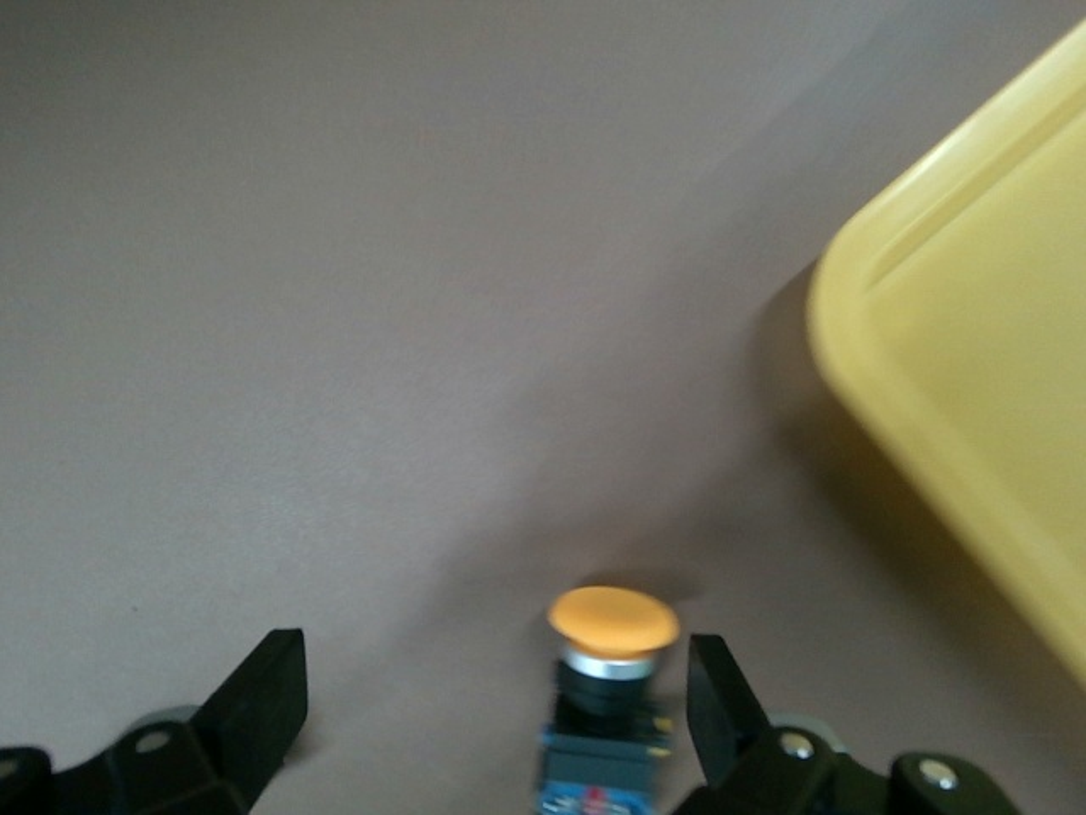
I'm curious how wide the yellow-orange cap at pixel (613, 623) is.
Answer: 2.3cm
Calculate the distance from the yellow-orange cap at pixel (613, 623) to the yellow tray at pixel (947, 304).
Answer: 15.2cm
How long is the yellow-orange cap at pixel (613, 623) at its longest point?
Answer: 4.1cm
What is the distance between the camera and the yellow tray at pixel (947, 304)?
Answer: 21.7cm
